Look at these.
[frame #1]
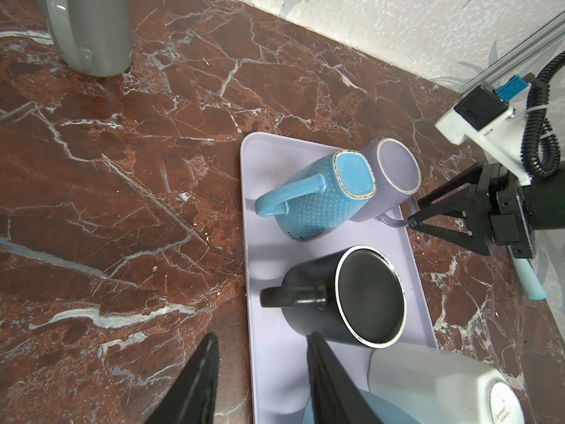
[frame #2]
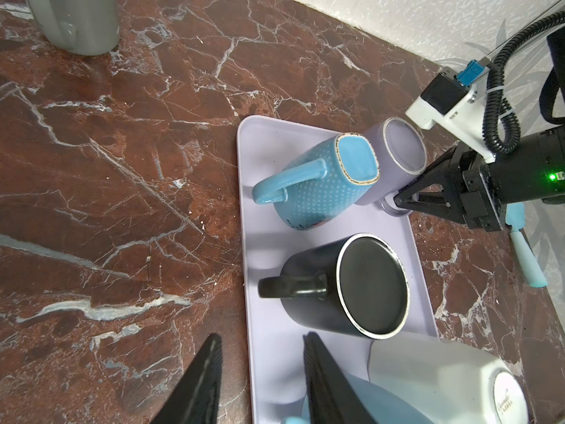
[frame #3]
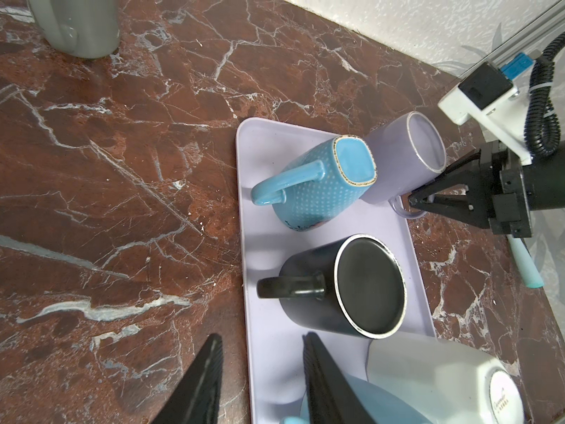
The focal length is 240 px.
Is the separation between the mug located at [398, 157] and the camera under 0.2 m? no
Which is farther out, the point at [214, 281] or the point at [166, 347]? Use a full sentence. Between the point at [166, 347] and the point at [214, 281], the one that lies farther from the camera is the point at [214, 281].
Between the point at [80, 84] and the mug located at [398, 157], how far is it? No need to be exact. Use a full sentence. Measured in 3D, the distance from the mug located at [398, 157] to the point at [80, 84] is 0.36 m.
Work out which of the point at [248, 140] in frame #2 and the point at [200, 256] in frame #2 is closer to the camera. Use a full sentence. The nearer to the camera, of the point at [248, 140] in frame #2 and the point at [200, 256] in frame #2, is the point at [200, 256] in frame #2.
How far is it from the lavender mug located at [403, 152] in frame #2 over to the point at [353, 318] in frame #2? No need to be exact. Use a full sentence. The segment joining the lavender mug located at [403, 152] in frame #2 and the point at [353, 318] in frame #2 has a length of 0.21 m.
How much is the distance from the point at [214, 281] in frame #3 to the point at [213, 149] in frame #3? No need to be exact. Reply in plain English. Straight-line distance, the point at [214, 281] in frame #3 to the point at [213, 149] in frame #3: 0.15 m.
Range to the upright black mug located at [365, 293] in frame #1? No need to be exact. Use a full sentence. The range from the camera to the upright black mug located at [365, 293] in frame #1 is 0.21 m.
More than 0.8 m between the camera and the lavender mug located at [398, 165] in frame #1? no
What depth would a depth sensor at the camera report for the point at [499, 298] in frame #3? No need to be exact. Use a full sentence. The camera's distance to the point at [499, 298] in frame #3 comes out to 0.47 m.
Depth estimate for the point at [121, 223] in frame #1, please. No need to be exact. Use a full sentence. In camera coordinates, the point at [121, 223] in frame #1 has a depth of 0.22 m.
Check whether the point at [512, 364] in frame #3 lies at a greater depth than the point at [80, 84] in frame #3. yes
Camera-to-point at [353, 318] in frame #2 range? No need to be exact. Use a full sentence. Measured from the camera, the point at [353, 318] in frame #2 is 0.19 m away.
